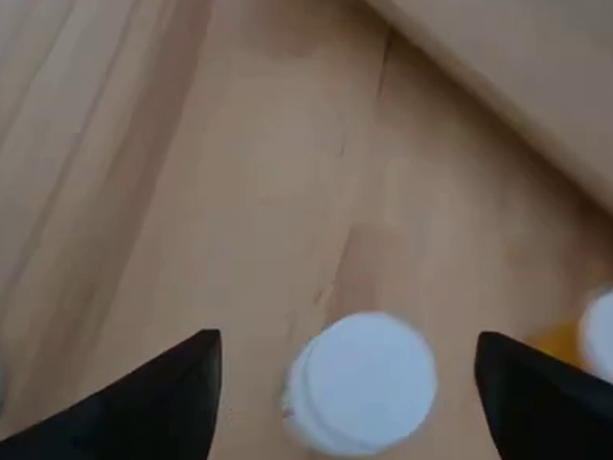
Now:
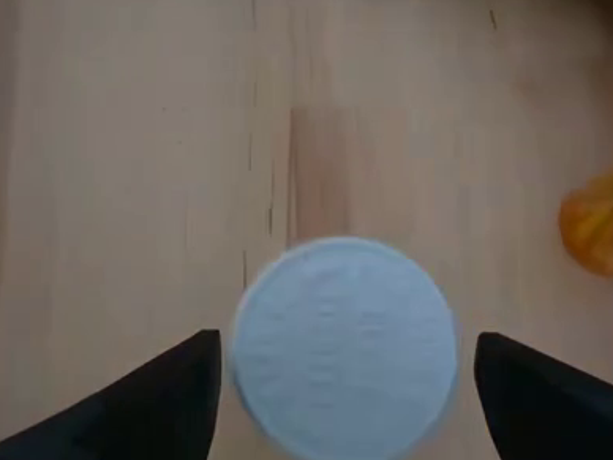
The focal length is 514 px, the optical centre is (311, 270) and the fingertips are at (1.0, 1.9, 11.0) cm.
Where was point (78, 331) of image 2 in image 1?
[166, 336]
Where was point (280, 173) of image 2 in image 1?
[334, 266]
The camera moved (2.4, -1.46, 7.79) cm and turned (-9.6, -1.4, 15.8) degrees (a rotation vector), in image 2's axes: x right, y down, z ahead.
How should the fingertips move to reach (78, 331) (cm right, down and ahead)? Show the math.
Same point in image 1: (166, 336)
Lens distortion: small
Corrected for the turn = (166, 336) rotated by (9.6, 1.4, -15.8) degrees = (192, 285)
Disparity in x = 192 − 78 = 114 px
Pixels from centre = 192 − 311 = -119 px
Depth = (focal length × move right − pixels from centre × move ahead) / disparity = (514 × 2.4 − (-119) × 7.79) / 114 = (1233.6 − (-927.01)) / 114 = 2160.61 / 114 = 19.0 cm
Right of the camera = (x − centre x) × depth / focal length = (78 − 311) × 19.0 / 514 = -8.6 cm
Down from the camera = (y − centre y) × depth / focal length = (331 − 270) × 19.0 / 514 = 2.3 cm
From the fingertips = (right, down, depth) − fingertips = (-8.6, 2.3, 19.0) − (1.0, 1.9, 11.0) = (-9.6, 0.4, 8.0) cm
Between the fingers? no
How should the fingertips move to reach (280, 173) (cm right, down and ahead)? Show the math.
Same point in image 1: (334, 266)
Lens distortion: small
Corrected for the turn = (334, 266) rotated by (9.6, 1.4, -15.8) degrees = (333, 172)
Disparity in x = 333 − 280 = 53 px
Pixels from centre = 333 − 311 = 22 px
Depth = (focal length × move right − pixels from centre × move ahead) / disparity = (514 × 2.4 − 22 × 7.79) / 53 = (1233.6 − 171.38) / 53 = 1062.22 / 53 = 20.0 cm
Right of the camera = (x − centre x) × depth / focal length = (280 − 311) × 20.0 / 514 = -1.2 cm
Down from the camera = (y − centre y) × depth / focal length = (173 − 270) × 20.0 / 514 = -3.8 cm
From the fingertips = (right, down, depth) − fingertips = (-1.2, -3.8, 20.0) − (1.0, 1.9, 11.0) = (-2.2, -5.7, 9.0) cm
Between the fingers? no
